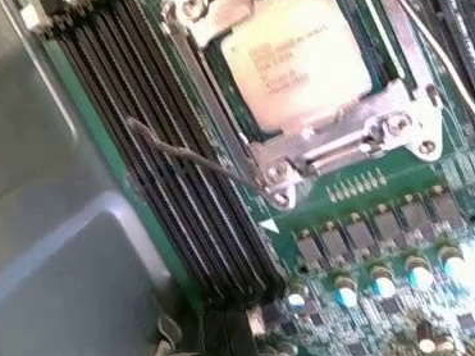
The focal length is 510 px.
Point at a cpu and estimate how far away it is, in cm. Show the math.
Pixel: (295, 63)
Edges: (237, 86), (349, 27)
Size in pixels = sqrt((349 - 237)**2 + (86 - 27)**2) = 127 px
Real size ~ 4.3 cm
Distance = focal length * real size / size in pixels = 510 * 4.3 / 127 = 17.3 cm
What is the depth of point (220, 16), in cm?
17.7
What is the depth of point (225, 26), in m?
0.177
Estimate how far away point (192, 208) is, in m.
0.215
